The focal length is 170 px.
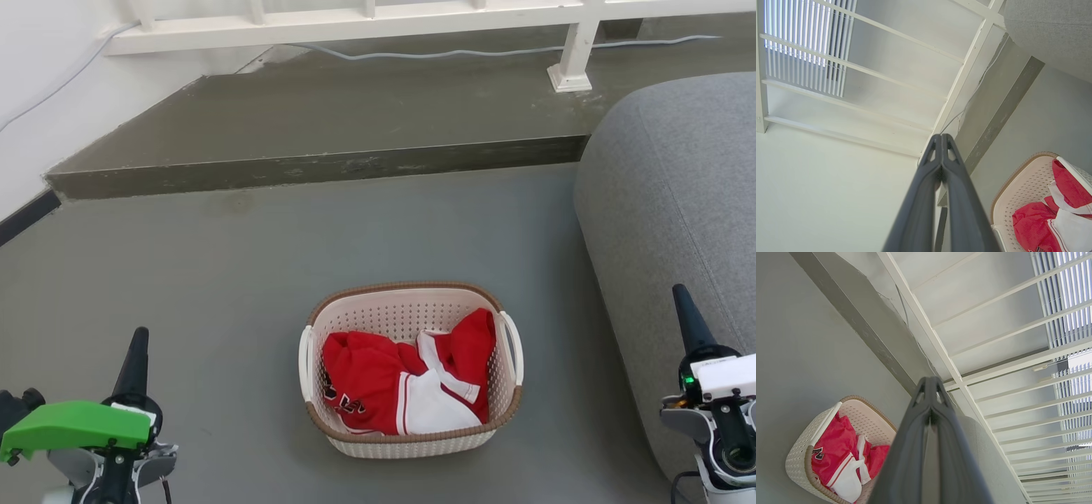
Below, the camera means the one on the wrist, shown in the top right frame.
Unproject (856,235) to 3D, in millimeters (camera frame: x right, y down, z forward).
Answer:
(-349, 566, 889)

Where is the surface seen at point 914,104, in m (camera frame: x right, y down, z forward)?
(-0.056, -0.140, 1.100)

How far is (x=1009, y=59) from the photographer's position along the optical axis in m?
0.732

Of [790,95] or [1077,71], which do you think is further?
[790,95]

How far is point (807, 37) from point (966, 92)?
834 mm

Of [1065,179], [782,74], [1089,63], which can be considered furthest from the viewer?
[782,74]

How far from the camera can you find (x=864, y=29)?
2.909 feet

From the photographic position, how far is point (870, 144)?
969mm

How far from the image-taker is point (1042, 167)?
0.401 m

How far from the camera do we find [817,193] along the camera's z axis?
88.3cm

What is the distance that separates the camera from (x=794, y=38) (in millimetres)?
744

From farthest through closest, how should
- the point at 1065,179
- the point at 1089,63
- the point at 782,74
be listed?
the point at 782,74 → the point at 1065,179 → the point at 1089,63

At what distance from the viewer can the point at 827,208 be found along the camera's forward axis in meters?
0.880

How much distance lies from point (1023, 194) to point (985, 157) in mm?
360

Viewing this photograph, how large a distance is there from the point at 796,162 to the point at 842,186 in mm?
253

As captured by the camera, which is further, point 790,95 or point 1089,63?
point 790,95

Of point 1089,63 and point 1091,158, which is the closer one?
point 1089,63

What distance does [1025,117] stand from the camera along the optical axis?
2.085 feet

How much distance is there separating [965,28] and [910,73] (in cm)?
38.7

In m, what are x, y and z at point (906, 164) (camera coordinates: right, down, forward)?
(-0.099, 0.235, 1.035)

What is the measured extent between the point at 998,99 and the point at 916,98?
52.5 cm

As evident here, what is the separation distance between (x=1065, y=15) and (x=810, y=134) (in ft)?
3.597

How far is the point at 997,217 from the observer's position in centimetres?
47.7
